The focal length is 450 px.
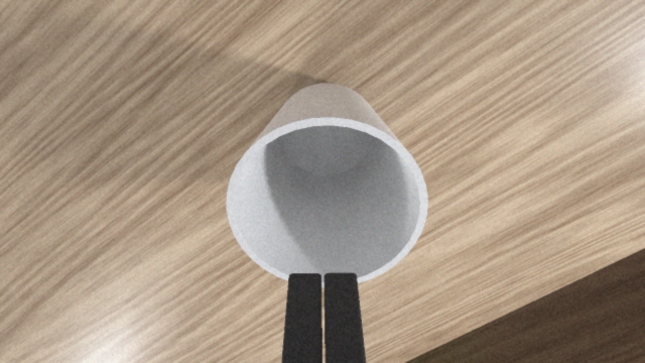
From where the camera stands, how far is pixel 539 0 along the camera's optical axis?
0.208 meters

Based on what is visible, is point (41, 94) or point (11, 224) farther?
point (11, 224)

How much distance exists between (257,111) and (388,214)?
0.089m

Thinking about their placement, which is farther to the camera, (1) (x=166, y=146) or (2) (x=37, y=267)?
(2) (x=37, y=267)

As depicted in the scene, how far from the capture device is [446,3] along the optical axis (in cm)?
20.8

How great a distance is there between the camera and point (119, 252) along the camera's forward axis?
0.924ft

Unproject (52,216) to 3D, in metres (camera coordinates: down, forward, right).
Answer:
(0.021, 0.268, -0.162)

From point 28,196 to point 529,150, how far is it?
288 millimetres

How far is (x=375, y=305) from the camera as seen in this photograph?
302 millimetres

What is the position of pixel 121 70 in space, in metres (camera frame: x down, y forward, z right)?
(-0.056, 0.225, -0.101)

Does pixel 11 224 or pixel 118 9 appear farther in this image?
pixel 11 224

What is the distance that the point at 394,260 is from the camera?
184mm

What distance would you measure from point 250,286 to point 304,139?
11.5cm

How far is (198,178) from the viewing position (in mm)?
255

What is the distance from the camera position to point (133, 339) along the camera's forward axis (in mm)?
320

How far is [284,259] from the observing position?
193 mm

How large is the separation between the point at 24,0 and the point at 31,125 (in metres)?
0.065
